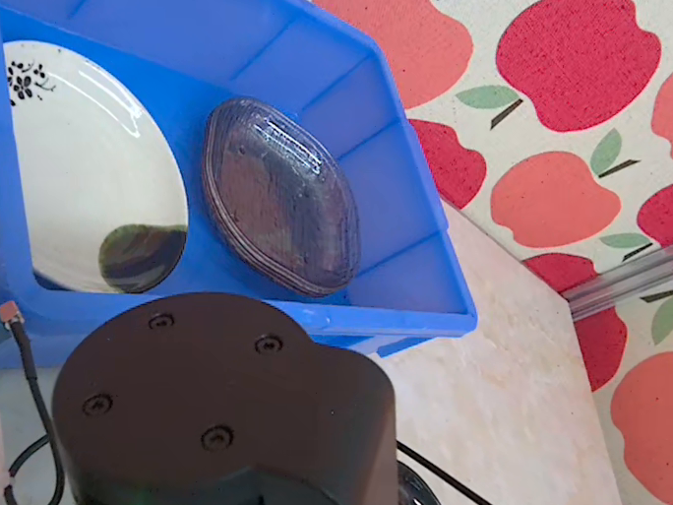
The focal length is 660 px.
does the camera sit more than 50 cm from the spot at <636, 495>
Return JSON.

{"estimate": true}

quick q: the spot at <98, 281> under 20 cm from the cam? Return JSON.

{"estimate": false}

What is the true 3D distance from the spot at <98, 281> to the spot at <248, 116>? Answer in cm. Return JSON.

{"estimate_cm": 20.5}

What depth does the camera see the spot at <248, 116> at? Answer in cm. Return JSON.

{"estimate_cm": 50.5}

